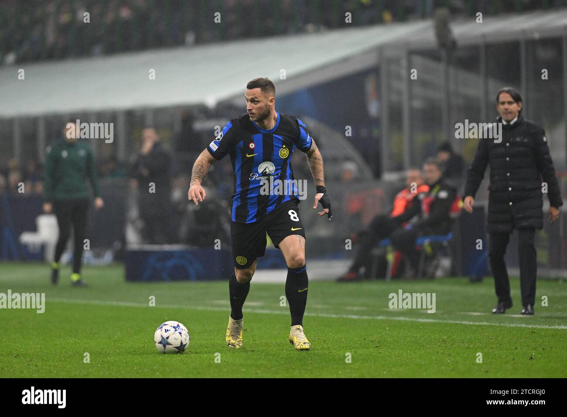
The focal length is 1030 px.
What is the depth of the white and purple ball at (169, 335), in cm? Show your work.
Opposite edges: (153, 337), (189, 337)
Physical size ≈ 27.7 cm
Size in pixels = 189 - 153 = 36 px
Depth = focal length × physical size / size in pixels = 1030 × 27.7 / 36 = 792.5 cm
